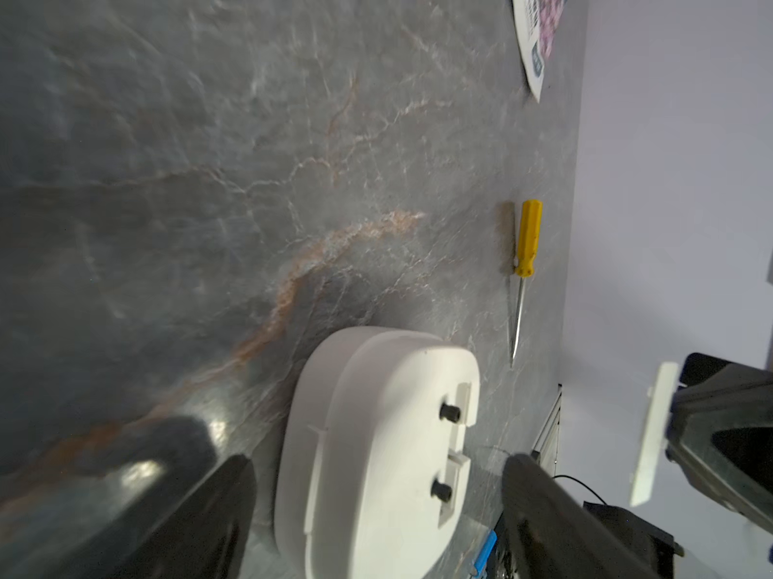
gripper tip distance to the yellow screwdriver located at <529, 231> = 27.1 cm.
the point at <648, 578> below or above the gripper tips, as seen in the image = Below.
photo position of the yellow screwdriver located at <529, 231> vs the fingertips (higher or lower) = Higher.
